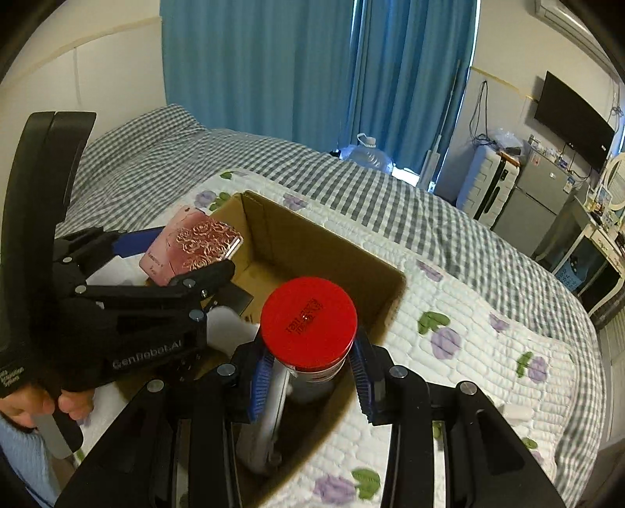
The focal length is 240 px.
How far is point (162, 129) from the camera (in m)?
0.64
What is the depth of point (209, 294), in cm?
13.7
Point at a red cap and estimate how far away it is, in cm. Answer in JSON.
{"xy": [309, 320], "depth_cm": 8.8}
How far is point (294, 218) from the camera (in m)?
0.23
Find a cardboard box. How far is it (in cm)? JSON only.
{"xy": [283, 245], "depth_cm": 26.8}
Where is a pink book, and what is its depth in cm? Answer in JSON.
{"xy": [194, 240], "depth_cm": 16.7}
